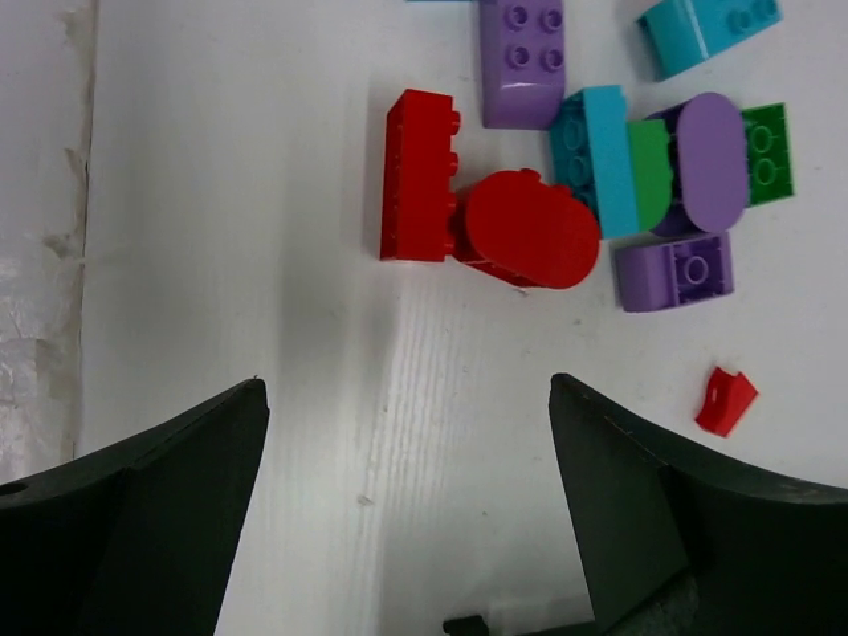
1. Suppose the picture is rotated 360 degrees. Which side of the gripper would the purple lego located at (522, 40) then be on, right or left?
right
2. A curtain is lowered over the photo from its top edge. Which of the purple lego located at (522, 40) or the small red lego located at (525, 232) gets covered first?
the purple lego
